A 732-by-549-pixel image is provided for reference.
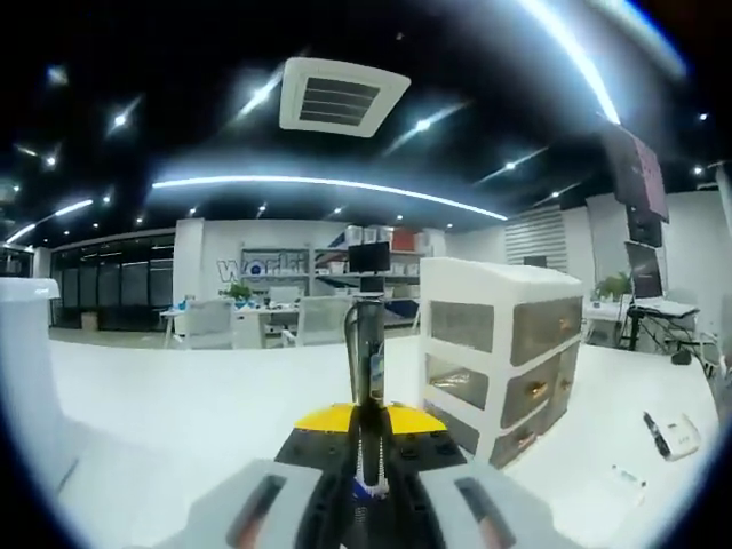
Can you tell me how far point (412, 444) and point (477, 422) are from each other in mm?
193

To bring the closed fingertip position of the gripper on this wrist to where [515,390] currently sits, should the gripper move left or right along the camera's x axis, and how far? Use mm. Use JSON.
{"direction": "right", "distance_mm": 142}

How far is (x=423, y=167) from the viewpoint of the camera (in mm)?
3257

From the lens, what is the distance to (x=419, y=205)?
4787 mm

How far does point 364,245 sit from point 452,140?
5.970ft

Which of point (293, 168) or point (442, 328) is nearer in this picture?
point (442, 328)

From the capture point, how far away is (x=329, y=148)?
8.999 ft

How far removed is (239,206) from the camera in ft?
13.873

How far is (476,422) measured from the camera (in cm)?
20.8

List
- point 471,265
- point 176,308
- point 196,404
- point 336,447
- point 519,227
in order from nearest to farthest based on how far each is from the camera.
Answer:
point 336,447 < point 471,265 < point 196,404 < point 176,308 < point 519,227

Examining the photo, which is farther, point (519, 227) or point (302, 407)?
point (519, 227)

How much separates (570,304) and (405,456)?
313mm

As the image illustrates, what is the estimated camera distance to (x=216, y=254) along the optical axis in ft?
14.231

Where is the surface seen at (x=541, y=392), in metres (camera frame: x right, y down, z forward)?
(0.188, 0.115, 0.200)

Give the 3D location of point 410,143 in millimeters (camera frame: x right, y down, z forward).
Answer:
(495, -1864, 2664)

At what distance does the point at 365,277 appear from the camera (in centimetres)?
328.2

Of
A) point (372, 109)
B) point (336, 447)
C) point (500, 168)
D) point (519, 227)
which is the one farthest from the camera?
point (519, 227)

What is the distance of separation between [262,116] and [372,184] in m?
2.086

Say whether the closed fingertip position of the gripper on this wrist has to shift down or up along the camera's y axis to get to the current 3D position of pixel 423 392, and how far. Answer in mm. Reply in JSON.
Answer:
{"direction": "down", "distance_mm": 94}

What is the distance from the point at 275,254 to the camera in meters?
4.752

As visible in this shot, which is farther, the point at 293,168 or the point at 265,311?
the point at 293,168

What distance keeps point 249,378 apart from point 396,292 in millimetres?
5170

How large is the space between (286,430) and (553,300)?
1.346 feet

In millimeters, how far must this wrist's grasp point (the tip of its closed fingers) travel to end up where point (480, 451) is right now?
185

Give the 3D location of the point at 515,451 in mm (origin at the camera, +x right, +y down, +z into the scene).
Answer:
(173, 195, 202)

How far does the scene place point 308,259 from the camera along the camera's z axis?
4.990m

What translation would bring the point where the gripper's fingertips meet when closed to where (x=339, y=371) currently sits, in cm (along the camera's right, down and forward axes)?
(-8.3, 16.8, 48.9)
